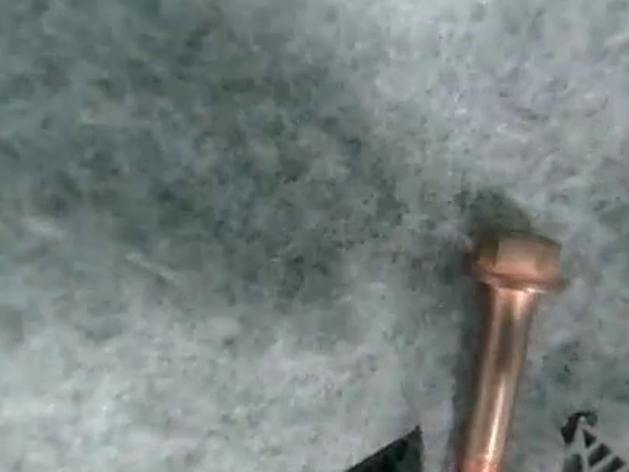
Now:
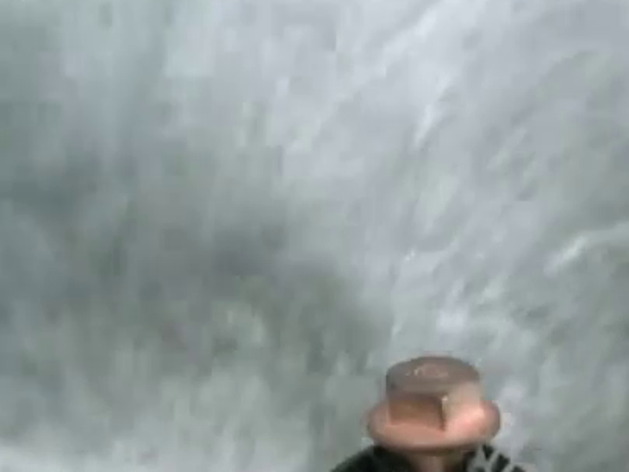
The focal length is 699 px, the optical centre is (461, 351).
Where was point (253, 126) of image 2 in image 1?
out of view
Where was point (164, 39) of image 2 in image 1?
out of view
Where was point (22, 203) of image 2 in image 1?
out of view
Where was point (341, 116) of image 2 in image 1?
out of view
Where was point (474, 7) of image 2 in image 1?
out of view
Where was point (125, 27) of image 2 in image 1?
out of view
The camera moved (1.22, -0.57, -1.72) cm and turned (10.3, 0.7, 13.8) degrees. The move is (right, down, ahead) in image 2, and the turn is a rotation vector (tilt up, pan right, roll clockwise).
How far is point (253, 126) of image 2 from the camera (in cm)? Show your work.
Match in image 1: out of view, so can't triangulate
Depth by eye ≈ 15.6 cm
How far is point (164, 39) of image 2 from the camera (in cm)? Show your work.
Match in image 1: out of view, so can't triangulate
Depth by eye ≈ 15.1 cm
